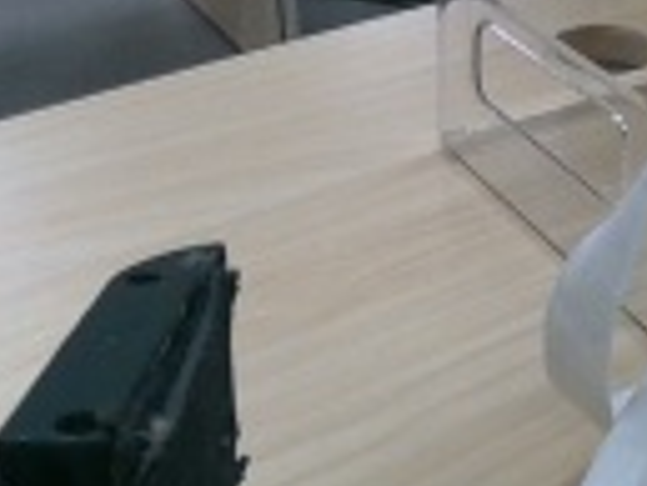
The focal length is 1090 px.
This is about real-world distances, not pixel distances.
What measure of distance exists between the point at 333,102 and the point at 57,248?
133mm

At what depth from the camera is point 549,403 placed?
1.006 ft

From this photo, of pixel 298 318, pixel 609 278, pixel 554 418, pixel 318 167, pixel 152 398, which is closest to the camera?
pixel 152 398

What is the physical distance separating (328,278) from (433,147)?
3.51 inches

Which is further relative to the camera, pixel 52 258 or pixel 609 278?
pixel 52 258

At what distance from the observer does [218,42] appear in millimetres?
1911

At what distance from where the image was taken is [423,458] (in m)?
0.294

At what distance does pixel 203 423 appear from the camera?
0.087 m

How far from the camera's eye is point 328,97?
0.459 metres

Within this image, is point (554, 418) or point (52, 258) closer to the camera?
point (554, 418)

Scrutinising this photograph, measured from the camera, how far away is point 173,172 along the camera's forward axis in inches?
16.45

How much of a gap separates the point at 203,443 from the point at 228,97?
38.5 centimetres

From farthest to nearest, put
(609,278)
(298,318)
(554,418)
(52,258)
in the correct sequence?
1. (52,258)
2. (298,318)
3. (554,418)
4. (609,278)

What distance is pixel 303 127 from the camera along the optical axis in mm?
440

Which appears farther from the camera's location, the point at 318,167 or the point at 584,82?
the point at 318,167

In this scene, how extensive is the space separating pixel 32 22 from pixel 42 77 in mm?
224

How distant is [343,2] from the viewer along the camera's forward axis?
1.997 metres

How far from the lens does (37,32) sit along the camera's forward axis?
196.9 cm

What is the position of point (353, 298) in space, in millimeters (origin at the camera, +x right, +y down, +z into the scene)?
(10, 18, 350)

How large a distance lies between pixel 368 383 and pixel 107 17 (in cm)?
179.6

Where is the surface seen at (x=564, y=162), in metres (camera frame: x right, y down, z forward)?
(0.083, -0.028, 0.370)

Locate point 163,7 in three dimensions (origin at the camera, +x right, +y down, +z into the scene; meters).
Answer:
(-0.291, -0.434, 2.044)

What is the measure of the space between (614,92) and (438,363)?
0.094 metres
